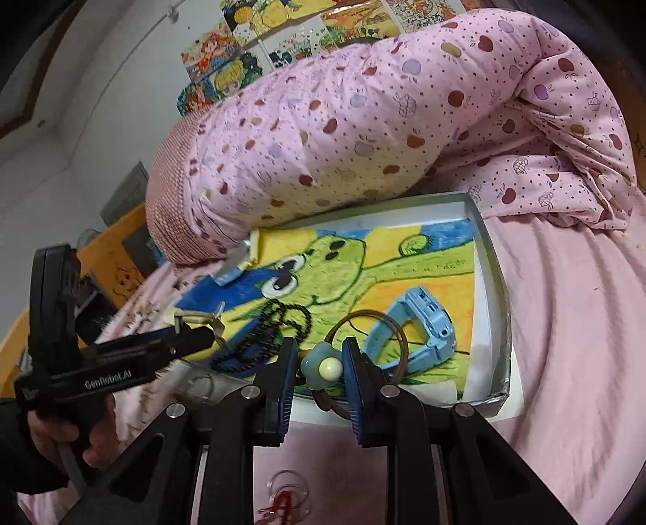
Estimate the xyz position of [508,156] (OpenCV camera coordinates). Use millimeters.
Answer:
(228, -150, 204)

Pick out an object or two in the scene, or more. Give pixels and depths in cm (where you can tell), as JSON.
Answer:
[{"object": "black bead necklace", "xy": [279, 323]}, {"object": "blue watch", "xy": [427, 326], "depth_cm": 14.0}]

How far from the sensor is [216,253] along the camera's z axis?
0.455 meters

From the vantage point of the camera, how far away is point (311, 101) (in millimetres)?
242

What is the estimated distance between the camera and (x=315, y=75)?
25.6cm

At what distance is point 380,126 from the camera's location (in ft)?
0.669

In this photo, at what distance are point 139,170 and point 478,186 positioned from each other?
1.713 m

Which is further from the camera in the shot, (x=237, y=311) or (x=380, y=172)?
(x=237, y=311)

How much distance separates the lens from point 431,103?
169 mm

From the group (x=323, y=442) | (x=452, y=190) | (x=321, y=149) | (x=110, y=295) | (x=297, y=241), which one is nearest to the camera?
(x=323, y=442)

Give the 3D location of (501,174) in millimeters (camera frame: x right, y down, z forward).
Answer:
(215, -125, 213)

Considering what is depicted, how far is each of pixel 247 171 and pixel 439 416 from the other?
1.084 ft

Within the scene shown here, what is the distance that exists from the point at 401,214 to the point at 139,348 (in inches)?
12.06

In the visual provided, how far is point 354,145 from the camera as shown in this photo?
228 mm

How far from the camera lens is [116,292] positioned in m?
0.482

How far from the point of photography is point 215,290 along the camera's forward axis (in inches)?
13.54

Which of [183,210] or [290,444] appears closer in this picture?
[290,444]

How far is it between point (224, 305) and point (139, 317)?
29.8cm
